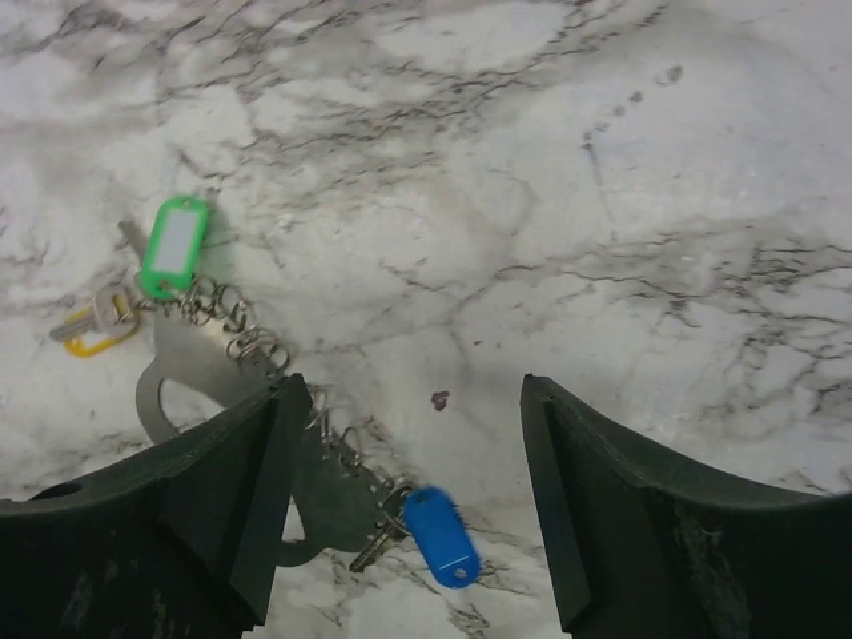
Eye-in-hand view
Input: Suppose something hits the blue plastic tag at (430,515) on the side opposite the green key tag at (169,260). Does the blue plastic tag at (430,515) move right or left in the image?
Output: left
Input: Moving the blue plastic tag at (430,515) only sideways to close the gap with the green key tag at (169,260), does it go right or left?
Output: left
Input: In pixel coordinates with the origin at the top-left and y increasing downward, which has the smaller y value: the blue plastic tag at (430,515) or the green key tag at (169,260)?
Output: the green key tag
Input: A scan reads the image's pixels row by row starting from the bottom. Which does it reach first, the green key tag at (169,260) or the blue plastic tag at (430,515)?
Output: the blue plastic tag
